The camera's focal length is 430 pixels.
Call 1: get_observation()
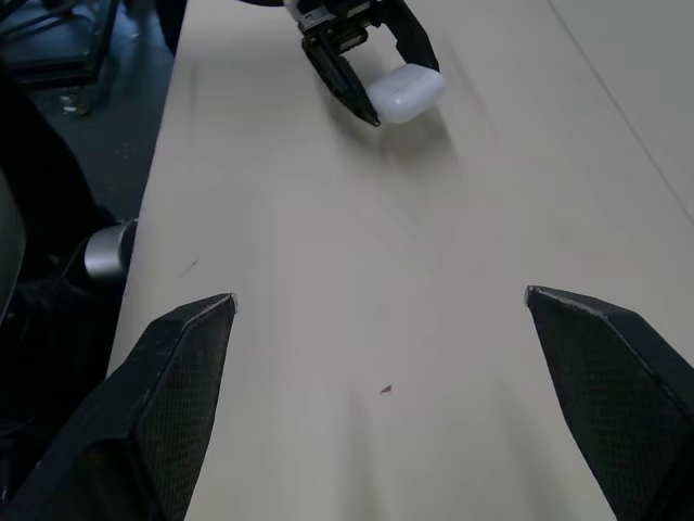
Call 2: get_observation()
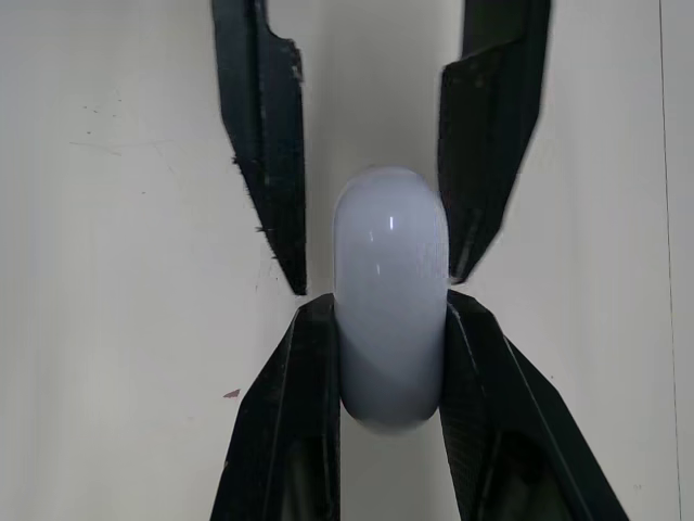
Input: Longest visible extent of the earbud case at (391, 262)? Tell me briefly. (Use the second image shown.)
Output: 5 centimeters end to end.
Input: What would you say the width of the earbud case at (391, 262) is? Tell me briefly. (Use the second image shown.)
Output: 2 centimeters wide.
